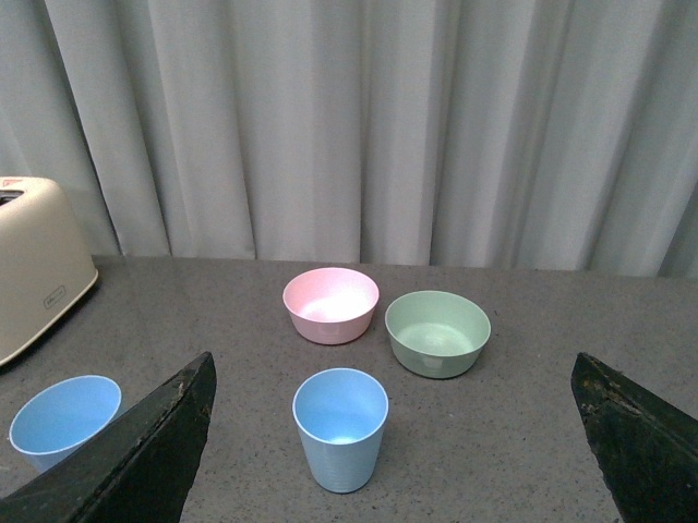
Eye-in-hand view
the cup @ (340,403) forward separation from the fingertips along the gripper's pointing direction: 20.7 centimeters
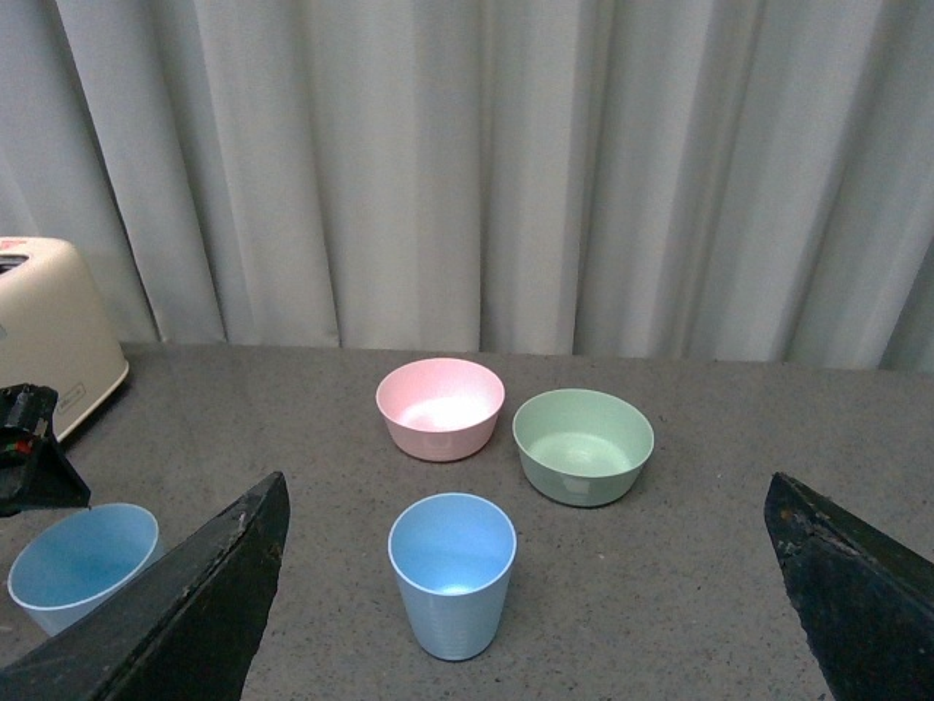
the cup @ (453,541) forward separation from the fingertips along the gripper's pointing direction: 20.7 centimeters
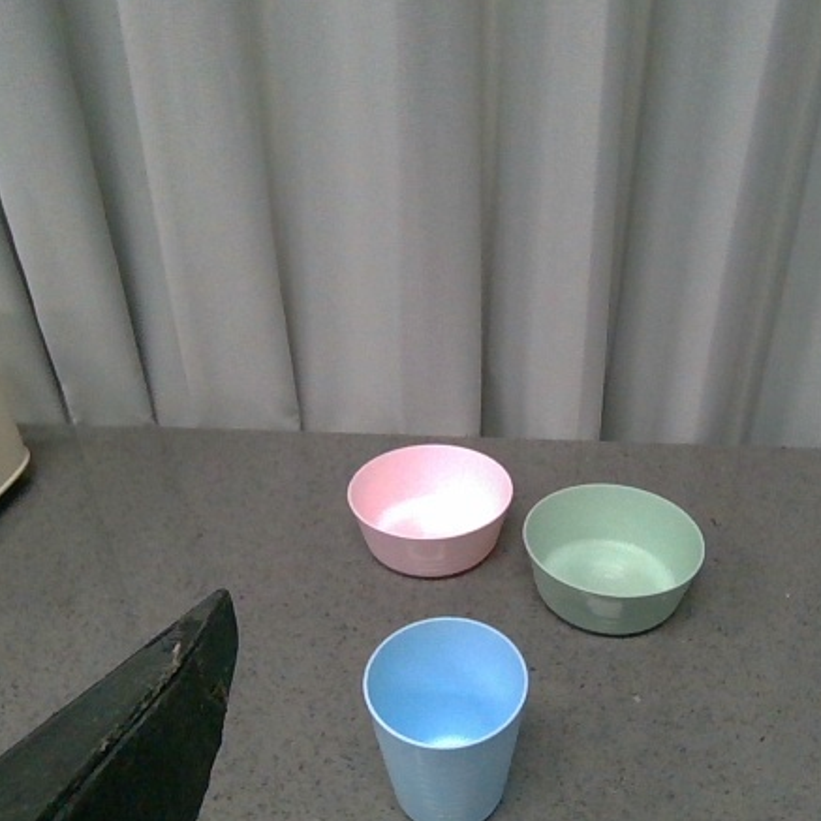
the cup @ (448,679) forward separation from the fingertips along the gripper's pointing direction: 20.7 centimeters
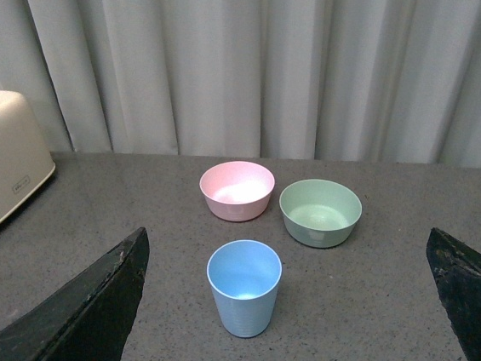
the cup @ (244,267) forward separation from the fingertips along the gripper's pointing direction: 20.7 centimeters
